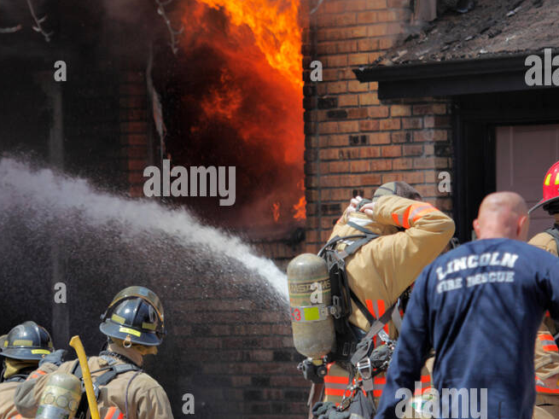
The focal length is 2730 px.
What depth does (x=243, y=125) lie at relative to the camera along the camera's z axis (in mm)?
23272

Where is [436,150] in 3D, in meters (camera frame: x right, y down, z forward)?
(1.16, -0.43, 20.13)

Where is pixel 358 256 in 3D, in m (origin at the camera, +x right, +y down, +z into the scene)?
(0.35, 0.21, 12.34)

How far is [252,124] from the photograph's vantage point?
2323 centimetres

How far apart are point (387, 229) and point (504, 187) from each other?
7622 mm

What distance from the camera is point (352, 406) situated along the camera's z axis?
11.9 metres

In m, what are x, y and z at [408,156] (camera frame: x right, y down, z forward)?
(0.96, -0.39, 20.33)

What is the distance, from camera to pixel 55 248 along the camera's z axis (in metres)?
25.1

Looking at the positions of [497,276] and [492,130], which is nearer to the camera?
[497,276]

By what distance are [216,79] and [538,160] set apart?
4.19 m

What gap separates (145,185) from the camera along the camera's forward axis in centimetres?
2380

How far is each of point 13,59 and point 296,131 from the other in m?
3.76

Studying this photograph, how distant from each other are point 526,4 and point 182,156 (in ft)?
15.4

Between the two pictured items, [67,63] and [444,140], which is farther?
[67,63]

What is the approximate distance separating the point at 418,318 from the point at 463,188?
9.70 metres

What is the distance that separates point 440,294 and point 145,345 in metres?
2.68

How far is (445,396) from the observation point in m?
10.2

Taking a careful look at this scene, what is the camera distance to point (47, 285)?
83.4 ft

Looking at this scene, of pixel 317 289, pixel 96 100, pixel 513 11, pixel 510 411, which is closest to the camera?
pixel 510 411

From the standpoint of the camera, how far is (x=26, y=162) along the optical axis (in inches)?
1009

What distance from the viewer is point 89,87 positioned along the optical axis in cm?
2468

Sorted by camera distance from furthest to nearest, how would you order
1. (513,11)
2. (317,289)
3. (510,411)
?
(513,11) → (317,289) → (510,411)

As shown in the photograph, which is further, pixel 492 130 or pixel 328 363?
pixel 492 130
